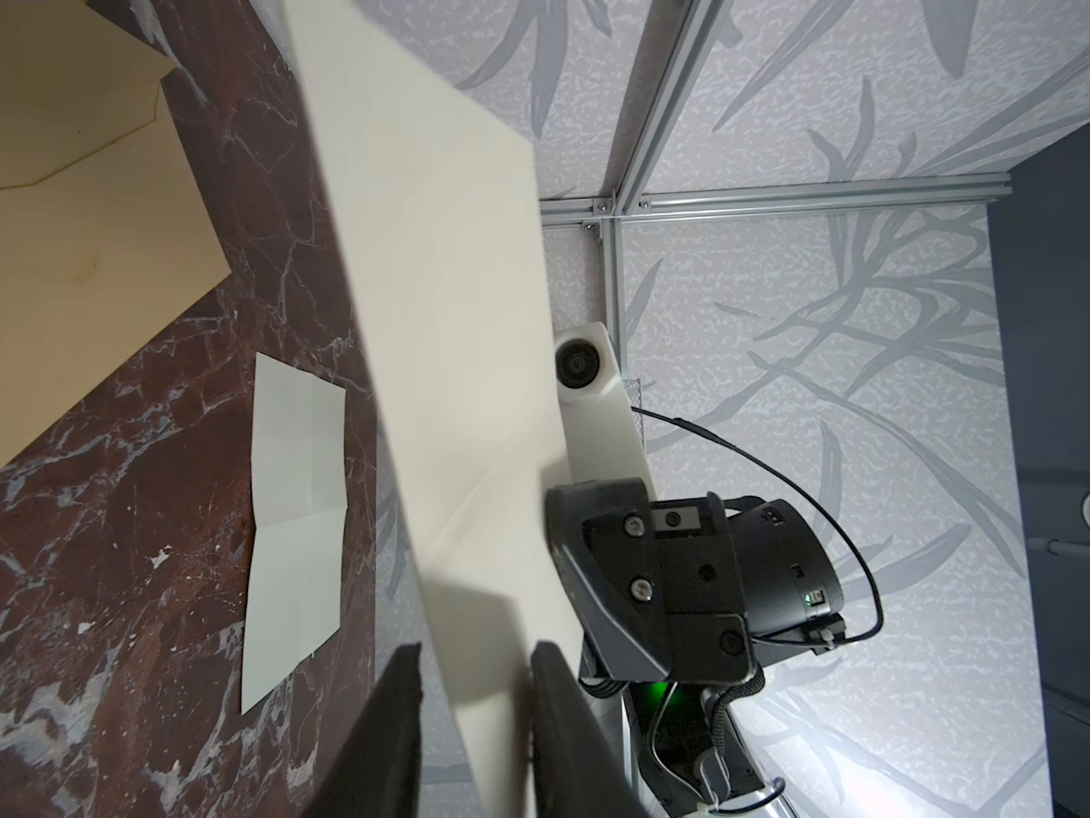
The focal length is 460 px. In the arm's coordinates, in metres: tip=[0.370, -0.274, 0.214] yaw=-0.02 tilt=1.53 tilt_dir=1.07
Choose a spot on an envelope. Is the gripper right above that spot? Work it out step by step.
Envelope: at (24, 245)
Spot straight below the gripper: left of the image
Offset right in the image ≈ -0.004 m
Offset up in the image ≈ 0.154 m
Image right, in the arm's axes = (cos(yaw), sin(yaw)) = (cos(-0.02), sin(-0.02)) = (1.000, -0.020)
Image up, in the arm's axes = (-sin(yaw), cos(yaw)) = (0.020, 1.000)
Move = offset right · image right + offset up · image up = -0.004 · (1.000, -0.020) + 0.154 · (0.020, 1.000) = (-0.001, 0.154) m
Goal = tip + move = (0.370, -0.274) + (-0.001, 0.154) = (0.369, -0.120) m
Length of the move = √((-0.001)² + 0.154²) = 0.154 m
Lined up (within 0.02 m)? 0.154 ≥ 0.02, so no
